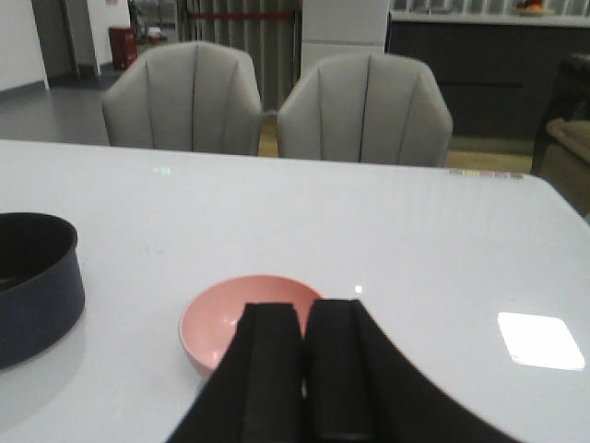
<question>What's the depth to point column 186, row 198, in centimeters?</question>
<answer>Approx. 75.2cm.</answer>
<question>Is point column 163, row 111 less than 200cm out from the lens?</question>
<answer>Yes.</answer>
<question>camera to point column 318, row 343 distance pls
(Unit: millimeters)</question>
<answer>Approx. 98mm.</answer>
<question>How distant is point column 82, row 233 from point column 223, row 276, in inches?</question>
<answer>Approx. 9.2in.</answer>
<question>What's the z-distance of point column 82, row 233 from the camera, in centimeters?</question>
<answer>Approx. 64.1cm.</answer>
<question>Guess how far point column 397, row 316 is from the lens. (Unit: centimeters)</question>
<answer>Approx. 49.4cm.</answer>
